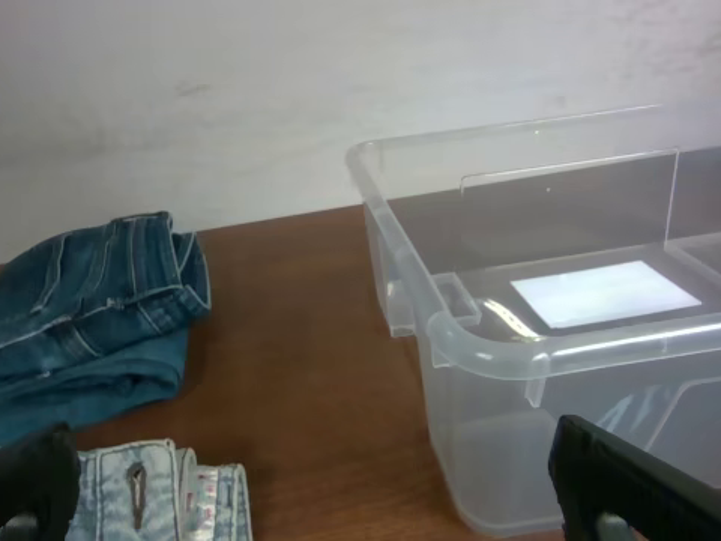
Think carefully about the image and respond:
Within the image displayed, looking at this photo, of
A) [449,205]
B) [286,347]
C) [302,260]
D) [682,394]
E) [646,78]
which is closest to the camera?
[682,394]

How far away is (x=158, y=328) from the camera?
0.350 m

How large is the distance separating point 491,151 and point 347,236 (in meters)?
0.205

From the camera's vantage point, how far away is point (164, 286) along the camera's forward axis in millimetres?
387

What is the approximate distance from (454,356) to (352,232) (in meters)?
0.402

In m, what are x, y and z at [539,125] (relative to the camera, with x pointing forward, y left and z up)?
(0.408, -0.145, 0.118)

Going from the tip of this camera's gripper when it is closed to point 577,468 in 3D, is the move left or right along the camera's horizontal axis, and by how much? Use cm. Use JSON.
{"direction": "right", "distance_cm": 4.8}

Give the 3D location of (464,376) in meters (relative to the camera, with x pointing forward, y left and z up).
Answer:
(0.192, -0.040, -0.041)

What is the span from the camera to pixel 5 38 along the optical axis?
1.522ft

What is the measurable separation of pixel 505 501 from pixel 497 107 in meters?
0.507

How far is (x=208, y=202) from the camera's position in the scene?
0.589 meters

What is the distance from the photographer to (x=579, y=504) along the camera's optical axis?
0.293ft

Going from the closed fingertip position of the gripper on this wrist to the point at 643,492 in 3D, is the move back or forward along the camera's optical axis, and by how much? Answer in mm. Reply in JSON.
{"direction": "back", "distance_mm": 22}

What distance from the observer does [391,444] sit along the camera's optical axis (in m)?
0.306

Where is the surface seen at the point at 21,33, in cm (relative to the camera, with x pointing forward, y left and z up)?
(46.5, 34.5, 24.2)

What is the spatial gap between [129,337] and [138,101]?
1.005 feet

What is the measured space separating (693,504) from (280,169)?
1.857ft

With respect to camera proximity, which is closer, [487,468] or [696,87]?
[487,468]

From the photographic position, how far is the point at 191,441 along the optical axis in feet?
1.030

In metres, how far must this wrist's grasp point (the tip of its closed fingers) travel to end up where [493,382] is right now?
0.109

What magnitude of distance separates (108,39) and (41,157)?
154 mm

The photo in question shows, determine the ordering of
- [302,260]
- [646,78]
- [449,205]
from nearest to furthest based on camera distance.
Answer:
[449,205], [302,260], [646,78]

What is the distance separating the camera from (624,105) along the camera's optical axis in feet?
2.163

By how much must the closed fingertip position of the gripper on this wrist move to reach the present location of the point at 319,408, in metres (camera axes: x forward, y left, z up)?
(0.240, 0.020, -0.061)

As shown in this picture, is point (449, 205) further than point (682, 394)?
Yes

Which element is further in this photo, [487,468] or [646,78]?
[646,78]

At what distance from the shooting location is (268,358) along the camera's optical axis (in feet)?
1.259
